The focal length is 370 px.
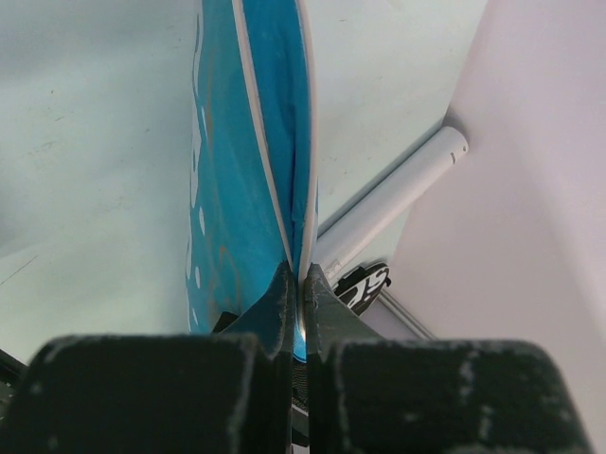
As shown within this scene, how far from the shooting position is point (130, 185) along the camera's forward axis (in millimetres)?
328

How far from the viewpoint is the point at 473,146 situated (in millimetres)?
666

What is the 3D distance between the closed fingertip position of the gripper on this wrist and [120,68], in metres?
0.219

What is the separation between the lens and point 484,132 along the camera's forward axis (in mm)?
637

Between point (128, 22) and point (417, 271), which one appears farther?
point (417, 271)

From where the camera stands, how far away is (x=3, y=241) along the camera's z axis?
0.285 m

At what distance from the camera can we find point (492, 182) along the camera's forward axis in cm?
67.1

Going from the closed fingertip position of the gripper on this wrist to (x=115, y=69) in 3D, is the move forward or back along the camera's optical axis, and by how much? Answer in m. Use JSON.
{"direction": "forward", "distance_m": 0.110}

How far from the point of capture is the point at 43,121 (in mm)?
251

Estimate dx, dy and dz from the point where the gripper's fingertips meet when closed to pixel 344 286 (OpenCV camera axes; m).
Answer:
(0.089, 0.111, 0.701)

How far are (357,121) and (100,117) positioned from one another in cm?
32.3

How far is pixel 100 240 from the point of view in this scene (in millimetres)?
343

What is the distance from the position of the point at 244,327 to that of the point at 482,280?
0.833m

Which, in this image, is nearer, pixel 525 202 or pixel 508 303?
pixel 525 202

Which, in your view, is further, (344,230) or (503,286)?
(503,286)

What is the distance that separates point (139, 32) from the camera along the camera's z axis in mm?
256

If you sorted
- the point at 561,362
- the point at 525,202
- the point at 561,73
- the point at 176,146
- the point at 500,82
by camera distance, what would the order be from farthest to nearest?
the point at 561,362, the point at 525,202, the point at 500,82, the point at 561,73, the point at 176,146

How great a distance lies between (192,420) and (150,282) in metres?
0.430

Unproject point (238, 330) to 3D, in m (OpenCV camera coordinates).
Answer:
(-0.016, 0.023, 0.085)

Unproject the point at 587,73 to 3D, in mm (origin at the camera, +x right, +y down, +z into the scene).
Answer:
(371, -207, 483)

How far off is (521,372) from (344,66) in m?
0.432

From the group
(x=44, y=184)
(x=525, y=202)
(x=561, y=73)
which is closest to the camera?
(x=44, y=184)

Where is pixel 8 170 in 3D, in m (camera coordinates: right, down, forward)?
(-0.208, -0.042, 0.256)

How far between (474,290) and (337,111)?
593mm

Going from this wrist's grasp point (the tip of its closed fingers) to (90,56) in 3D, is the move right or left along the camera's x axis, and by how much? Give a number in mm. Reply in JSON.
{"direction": "left", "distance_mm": 143}

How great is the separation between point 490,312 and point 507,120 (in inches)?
17.77

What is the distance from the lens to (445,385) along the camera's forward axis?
0.032 metres
